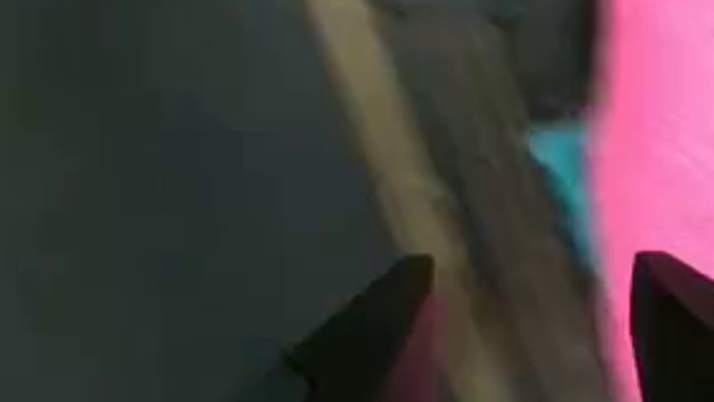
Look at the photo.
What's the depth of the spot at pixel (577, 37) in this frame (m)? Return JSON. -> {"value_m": 0.235}
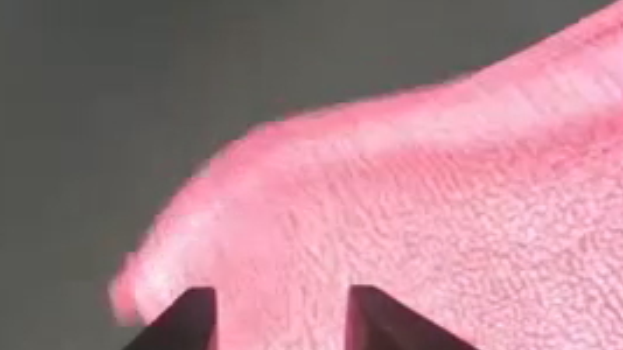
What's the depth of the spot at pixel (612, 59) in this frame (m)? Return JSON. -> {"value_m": 0.172}
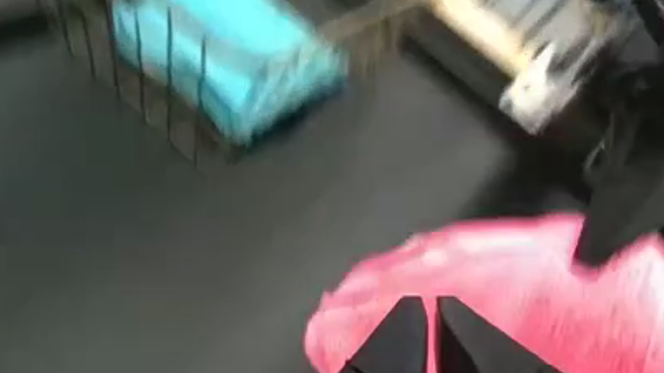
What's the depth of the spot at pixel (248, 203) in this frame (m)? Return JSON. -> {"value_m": 0.390}
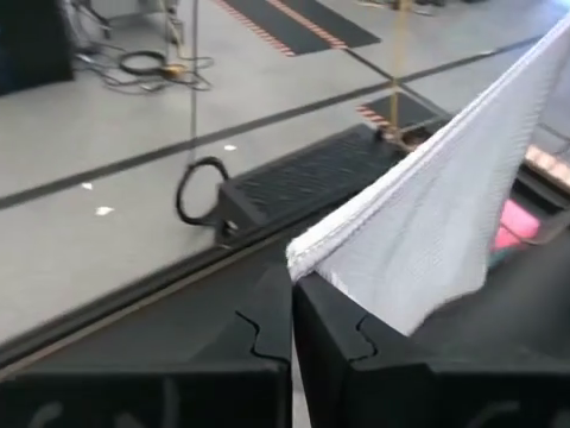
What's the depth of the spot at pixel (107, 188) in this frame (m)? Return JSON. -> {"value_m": 1.600}
